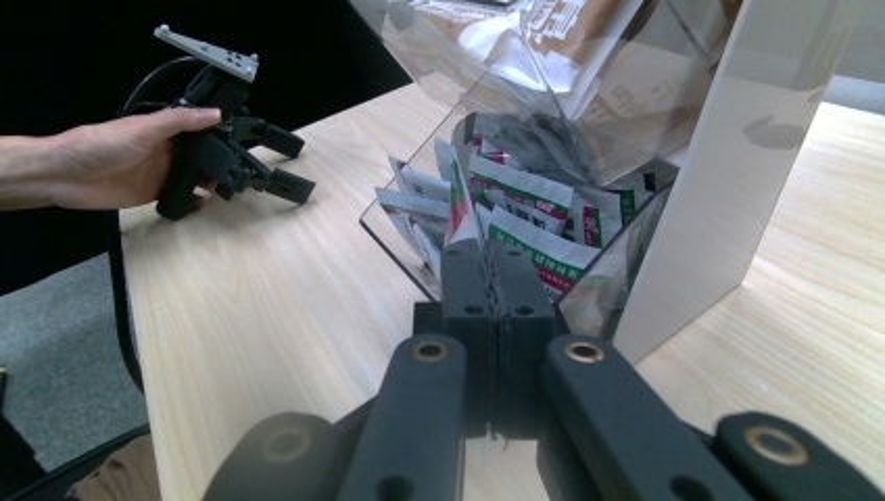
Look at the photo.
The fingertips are 6 in off the table.
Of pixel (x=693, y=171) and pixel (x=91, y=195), pixel (x=693, y=171) is higher.
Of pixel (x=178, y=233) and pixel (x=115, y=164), pixel (x=115, y=164) is higher.
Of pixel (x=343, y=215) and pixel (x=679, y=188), pixel (x=679, y=188) is higher.
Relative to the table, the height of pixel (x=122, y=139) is 4 in.
